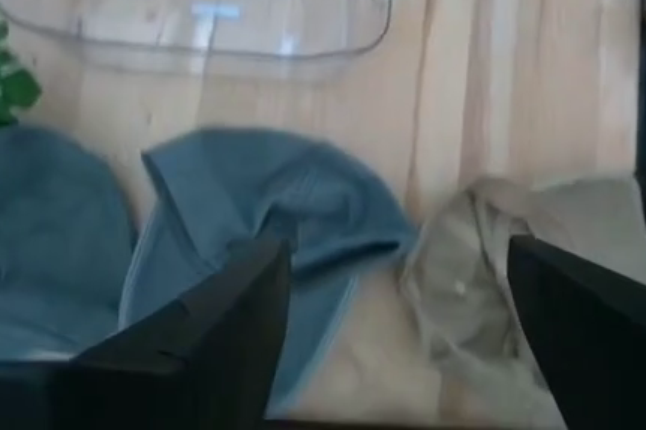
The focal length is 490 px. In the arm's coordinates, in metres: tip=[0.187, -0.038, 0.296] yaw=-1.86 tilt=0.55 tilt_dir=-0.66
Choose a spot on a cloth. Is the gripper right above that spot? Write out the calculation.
Cloth: pixel (579, 215)
Going straight down, the gripper lands at: (282, 244)
Error right in the image ≈ 0.257 m
Error up in the image ≈ 0.026 m
Image right, in the arm's axes = (cos(yaw), sin(yaw)) = (cos(-1.86), sin(-1.86)) = (-0.285, -0.958)
Image up, in the arm's axes = (-sin(yaw), cos(yaw)) = (0.958, -0.285)
Move = error right × image right + error up × image up = 0.257 × (-0.285, -0.958) + 0.026 × (0.958, -0.285) = (-0.048, -0.254) m
New position = tip + move = (0.187, -0.038) + (-0.048, -0.254) = (0.139, -0.292) m
Length of the move = √((-0.048)² + (-0.254)²) = 0.258 m
Lined up (within 0.02 m)? 0.258 ≥ 0.02, so no
